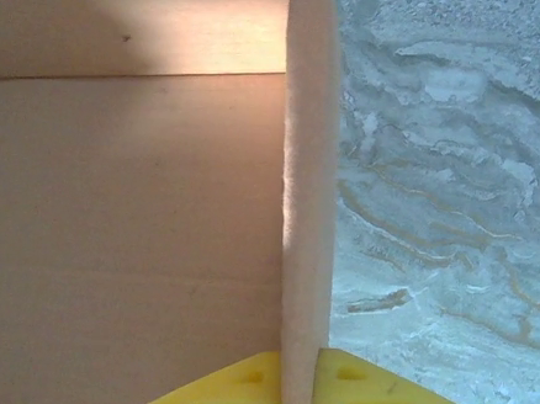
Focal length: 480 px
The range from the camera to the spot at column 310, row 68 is 7 cm.
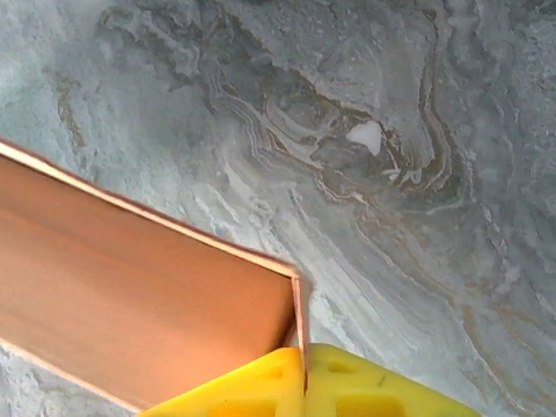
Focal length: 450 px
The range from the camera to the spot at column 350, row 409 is 7 cm.
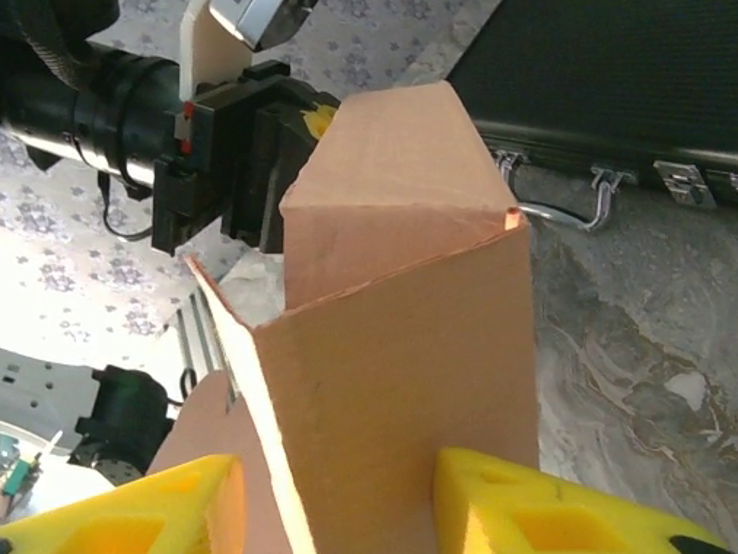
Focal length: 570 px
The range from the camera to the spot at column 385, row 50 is 75 cm.
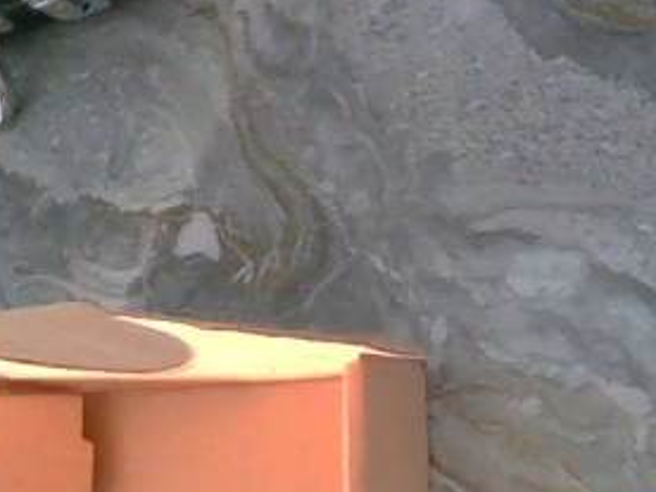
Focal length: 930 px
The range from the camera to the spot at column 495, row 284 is 28 cm.
